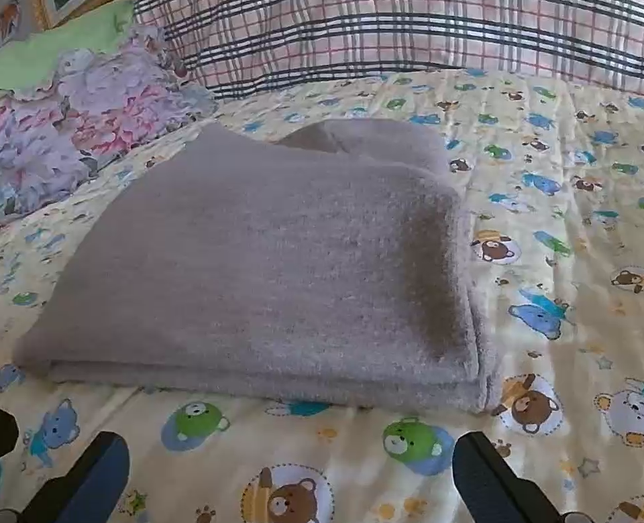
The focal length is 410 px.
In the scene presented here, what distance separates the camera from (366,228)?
0.167 m

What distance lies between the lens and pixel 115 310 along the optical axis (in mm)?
164

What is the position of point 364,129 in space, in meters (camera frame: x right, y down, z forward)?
(0.032, -0.097, 0.292)

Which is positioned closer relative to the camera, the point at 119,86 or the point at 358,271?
the point at 358,271

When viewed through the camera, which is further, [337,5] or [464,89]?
[337,5]

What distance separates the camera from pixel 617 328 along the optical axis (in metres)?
0.158

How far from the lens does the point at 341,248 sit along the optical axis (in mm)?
164

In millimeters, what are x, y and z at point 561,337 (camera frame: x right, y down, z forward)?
(111, 31, 166)

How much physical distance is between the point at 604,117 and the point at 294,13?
0.454 metres

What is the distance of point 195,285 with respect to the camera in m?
0.164

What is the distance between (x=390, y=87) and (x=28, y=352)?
0.501m

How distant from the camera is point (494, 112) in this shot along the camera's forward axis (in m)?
0.408

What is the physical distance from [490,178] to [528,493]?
28.4cm

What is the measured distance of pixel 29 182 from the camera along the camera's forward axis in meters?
0.520

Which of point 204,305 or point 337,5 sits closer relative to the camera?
point 204,305

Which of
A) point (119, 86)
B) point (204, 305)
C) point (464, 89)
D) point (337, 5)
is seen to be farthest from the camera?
point (119, 86)

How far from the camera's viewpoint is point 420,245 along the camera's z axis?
153 millimetres

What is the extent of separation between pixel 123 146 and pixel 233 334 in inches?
22.70

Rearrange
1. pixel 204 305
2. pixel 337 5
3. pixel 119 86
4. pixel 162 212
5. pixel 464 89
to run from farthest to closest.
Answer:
pixel 119 86 > pixel 337 5 > pixel 464 89 > pixel 162 212 > pixel 204 305

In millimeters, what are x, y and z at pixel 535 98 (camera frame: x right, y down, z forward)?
(254, -201, 421)

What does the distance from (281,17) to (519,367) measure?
2.007 ft

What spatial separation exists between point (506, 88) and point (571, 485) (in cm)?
46.4

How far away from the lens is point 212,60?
66.3 cm
